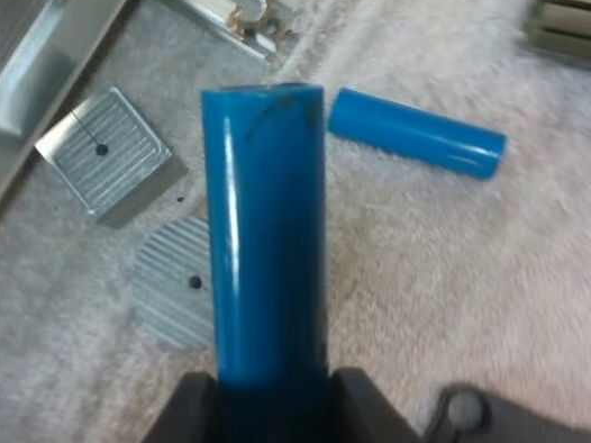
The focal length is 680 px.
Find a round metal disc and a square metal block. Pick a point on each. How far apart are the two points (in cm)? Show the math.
Round metal disc: at (166, 299), depth ~ 25.1 cm
Square metal block: at (105, 151), depth ~ 25.9 cm
Offset across the image ~ 6.0 cm
Depth offset = 25.9 - 25.1 = 0.8 cm
Distance = sqrt(offset across the image**2 + depth offset**2) = sqrt(6.0**2 + 0.8**2) = 6.1 cm
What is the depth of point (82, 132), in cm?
26.3
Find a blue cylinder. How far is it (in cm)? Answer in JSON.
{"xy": [267, 246], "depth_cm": 8.3}
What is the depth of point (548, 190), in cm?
25.8
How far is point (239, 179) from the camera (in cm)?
8.2
